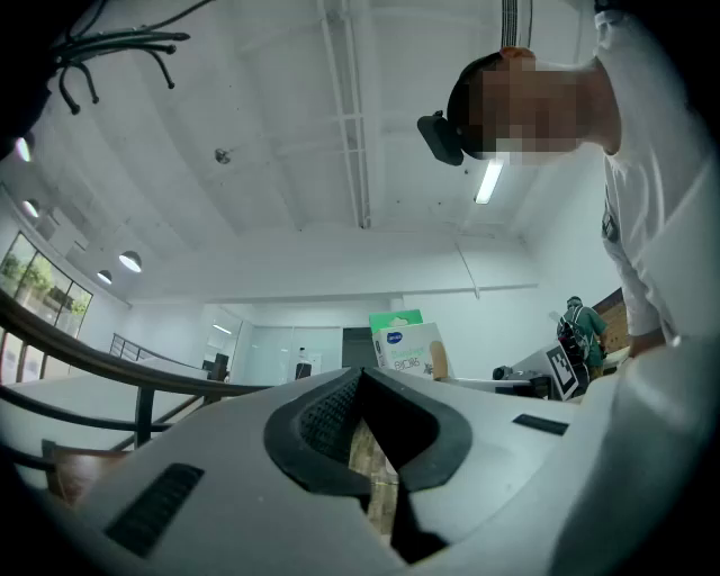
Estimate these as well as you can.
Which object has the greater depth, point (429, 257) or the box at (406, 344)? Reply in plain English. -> Farther: point (429, 257)
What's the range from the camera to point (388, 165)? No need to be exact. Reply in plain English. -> Maybe 2.2 metres.
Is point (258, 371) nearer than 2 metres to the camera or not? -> no
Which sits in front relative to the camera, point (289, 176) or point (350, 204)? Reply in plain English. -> Point (289, 176) is the nearer one.
